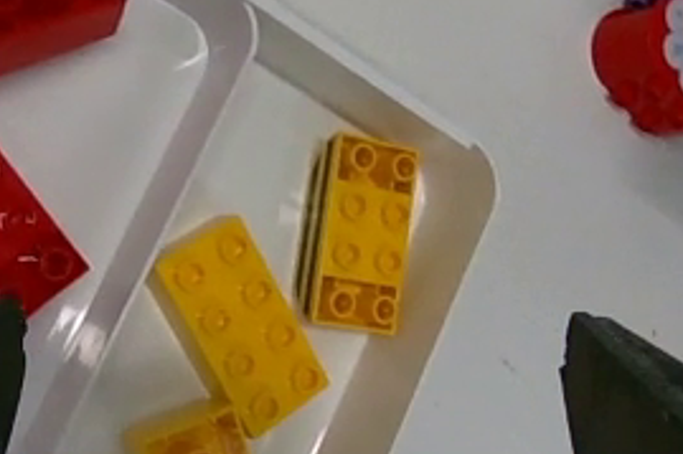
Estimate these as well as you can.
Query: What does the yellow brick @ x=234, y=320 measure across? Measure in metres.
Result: ~0.034 metres.
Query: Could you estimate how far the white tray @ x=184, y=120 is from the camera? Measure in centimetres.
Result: ~31.6 centimetres.
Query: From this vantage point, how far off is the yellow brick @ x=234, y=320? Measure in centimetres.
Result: ~30.6 centimetres.
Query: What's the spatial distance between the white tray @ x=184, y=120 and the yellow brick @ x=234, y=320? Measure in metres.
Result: ~0.065 metres.
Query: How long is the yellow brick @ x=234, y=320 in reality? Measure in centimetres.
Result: ~6.3 centimetres.
